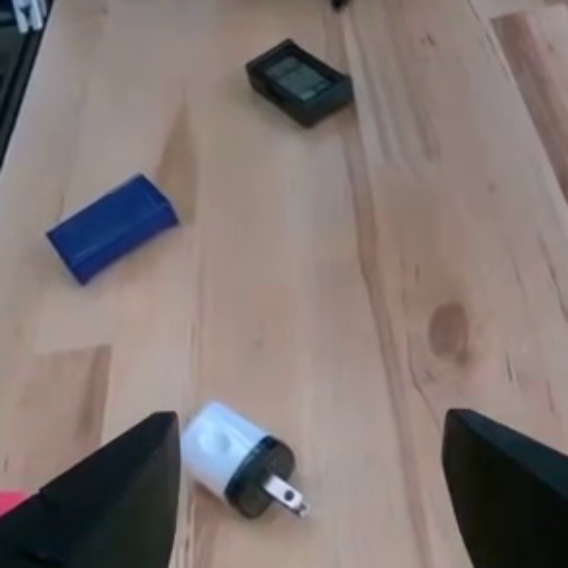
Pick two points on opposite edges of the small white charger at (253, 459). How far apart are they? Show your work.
Real span ~ 2.7 cm
Opposite edges: (227, 499), (270, 435)
Apparent span = sqrt((270 - 227)**2 + (499 - 435)**2) = 77 px
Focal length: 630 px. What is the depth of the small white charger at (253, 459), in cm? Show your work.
Distance = focal length * real span / apparent span = 630 * 2.7 / 77 = 22.1 cm
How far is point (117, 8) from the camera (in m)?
0.487
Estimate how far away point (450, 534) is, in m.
0.223
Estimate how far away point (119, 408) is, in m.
0.282
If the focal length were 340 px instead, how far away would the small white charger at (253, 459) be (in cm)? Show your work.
Distance = focal length * real span / apparent span = 340 * 2.7 / 77 = 11.9 cm
